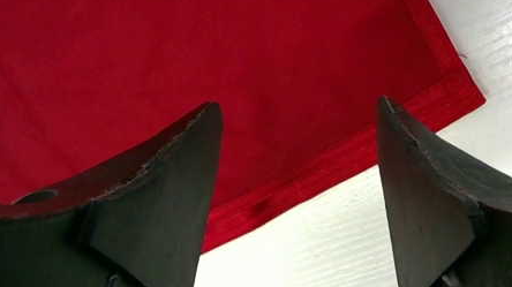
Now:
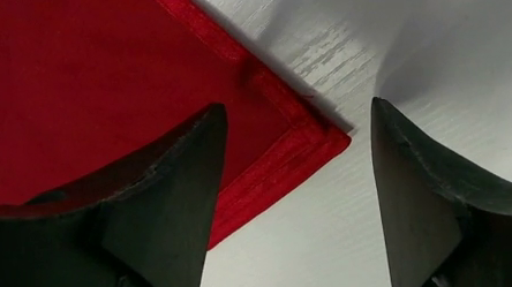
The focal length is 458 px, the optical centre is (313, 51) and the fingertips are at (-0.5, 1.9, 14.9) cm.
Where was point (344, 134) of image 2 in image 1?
[481, 95]
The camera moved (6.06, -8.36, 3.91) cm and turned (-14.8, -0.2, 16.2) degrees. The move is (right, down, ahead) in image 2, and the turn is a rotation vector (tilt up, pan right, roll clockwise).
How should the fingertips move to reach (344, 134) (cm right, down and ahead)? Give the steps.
In image 1: (481, 95)
Lens distortion: small
With the camera's turn undone = (481, 95) rotated by (14.8, 0.2, -16.2) degrees = (475, -73)
Disparity in y = -73 - 134 = -207 px
Pixels from centre = -73 - 51 = -124 px
Depth = (focal length · move down - pixels from centre · move ahead) / disparity = (458 · (-8.36) - (-124) · 3.91) / (-207) = (-3828.88 - (-484.84)) / (-207) = -3344.04 / (-207) = 16.2 cm
Right of the camera = (x - centre x) · depth / focal length = (344 - 313) · 16.2 / 458 = 1.1 cm
Down from the camera = (y - centre y) · depth / focal length = (134 - 51) · 16.2 / 458 = 2.9 cm
From the fingertips = (right, down, depth) - fingertips = (1.1, 2.9, 16.2) - (-0.5, 1.9, 14.9) = (1.6, 1.0, 1.3) cm
Between the fingers? maybe
